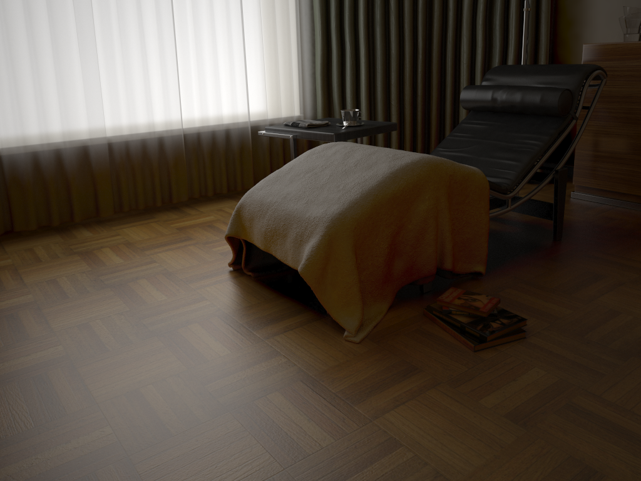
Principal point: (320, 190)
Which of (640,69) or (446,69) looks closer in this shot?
(640,69)

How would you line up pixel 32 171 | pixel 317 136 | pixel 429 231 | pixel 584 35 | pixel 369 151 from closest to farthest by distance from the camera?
pixel 429 231, pixel 369 151, pixel 317 136, pixel 32 171, pixel 584 35

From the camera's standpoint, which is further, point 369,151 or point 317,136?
point 317,136

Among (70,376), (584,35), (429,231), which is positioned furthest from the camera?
(584,35)

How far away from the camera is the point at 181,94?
3.34 metres

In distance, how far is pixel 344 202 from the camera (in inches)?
72.8

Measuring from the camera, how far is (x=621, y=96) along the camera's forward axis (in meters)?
2.99

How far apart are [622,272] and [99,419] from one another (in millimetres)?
1962

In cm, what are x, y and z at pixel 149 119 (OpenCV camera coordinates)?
(-98, -41, 319)

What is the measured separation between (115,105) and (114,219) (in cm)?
66

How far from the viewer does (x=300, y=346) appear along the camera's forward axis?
1730mm

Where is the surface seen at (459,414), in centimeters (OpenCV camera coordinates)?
(35, 56, 138)

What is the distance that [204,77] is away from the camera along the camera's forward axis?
336 cm

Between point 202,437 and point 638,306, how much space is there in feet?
4.98

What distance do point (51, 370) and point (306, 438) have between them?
837 millimetres

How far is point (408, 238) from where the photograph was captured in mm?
1972

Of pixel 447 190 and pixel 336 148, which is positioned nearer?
pixel 447 190

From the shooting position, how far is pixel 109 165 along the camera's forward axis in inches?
123

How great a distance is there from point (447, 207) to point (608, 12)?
7.21 ft

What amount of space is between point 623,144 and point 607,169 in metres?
0.17

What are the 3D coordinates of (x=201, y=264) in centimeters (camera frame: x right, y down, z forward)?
(-53, 33, 245)

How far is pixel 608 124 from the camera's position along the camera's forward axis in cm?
307

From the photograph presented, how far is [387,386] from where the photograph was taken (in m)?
1.51
